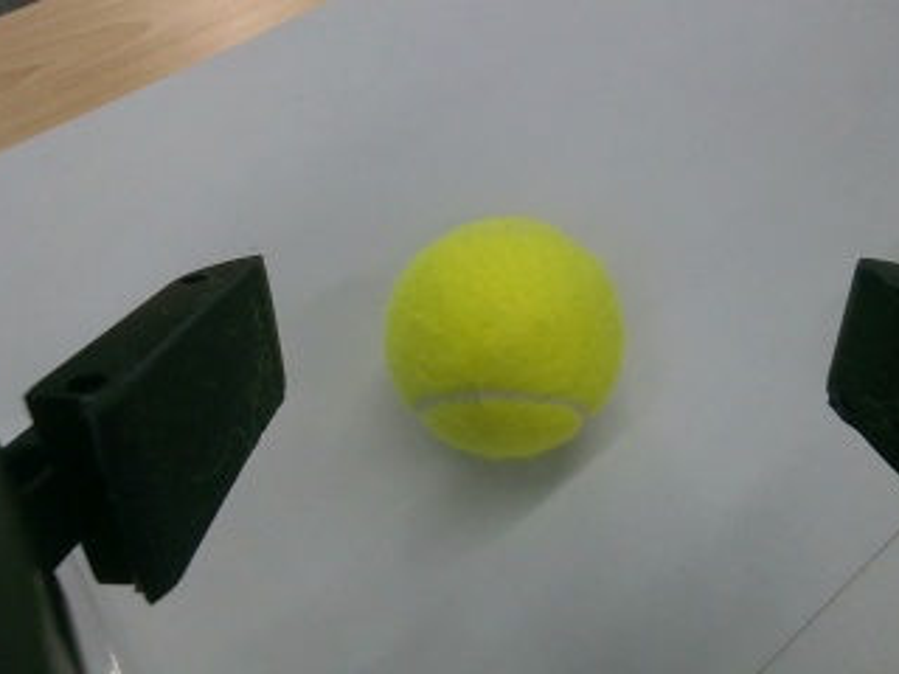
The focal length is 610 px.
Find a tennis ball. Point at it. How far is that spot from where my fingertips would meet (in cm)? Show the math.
Where the fingertips would meet: at (543, 310), depth ~ 10.8 cm
Tennis ball: at (507, 329), depth ~ 14.3 cm
Ahead = object depth - fingertip depth = 14.3 - 10.8 = 3.5 cm
Right of the fingertips ~ -0.7 cm
Down from the fingertips ~ 0.3 cm
Distance = sqrt(ahead**2 + right**2 + down**2) = sqrt(3.5**2 + (-0.7)**2 + 0.3**2) = 3.6 cm
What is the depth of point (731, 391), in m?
0.205
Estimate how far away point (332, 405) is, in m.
0.197
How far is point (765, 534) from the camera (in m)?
0.188
